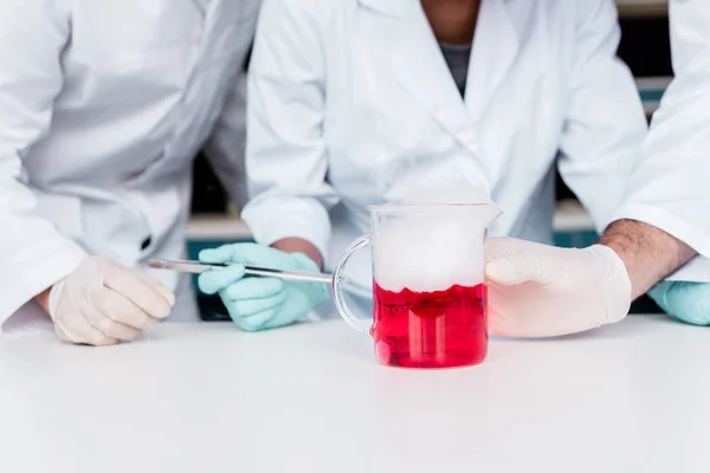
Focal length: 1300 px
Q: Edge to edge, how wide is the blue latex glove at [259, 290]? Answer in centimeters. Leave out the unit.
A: 8.2
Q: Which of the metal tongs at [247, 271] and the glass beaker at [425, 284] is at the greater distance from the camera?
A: metal tongs
